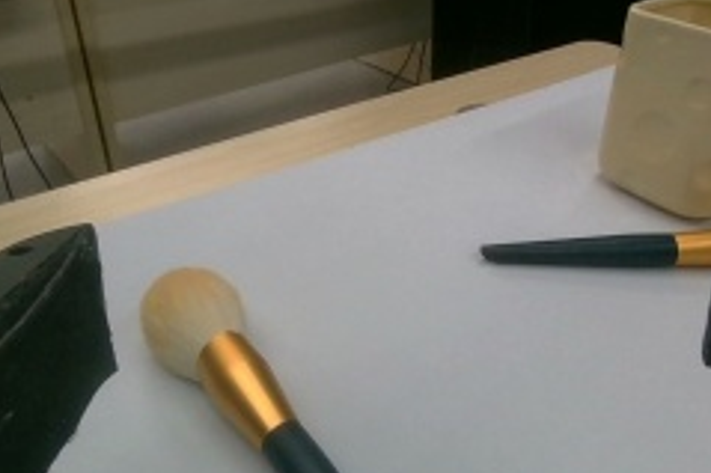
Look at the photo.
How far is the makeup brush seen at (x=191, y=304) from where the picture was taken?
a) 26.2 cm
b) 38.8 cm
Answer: a)
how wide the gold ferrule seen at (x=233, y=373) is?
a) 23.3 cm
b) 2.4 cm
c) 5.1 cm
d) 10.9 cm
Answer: b)
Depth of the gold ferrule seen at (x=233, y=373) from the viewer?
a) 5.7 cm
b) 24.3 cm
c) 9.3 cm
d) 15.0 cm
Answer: b)
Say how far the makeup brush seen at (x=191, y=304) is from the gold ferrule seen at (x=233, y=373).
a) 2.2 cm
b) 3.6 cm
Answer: b)
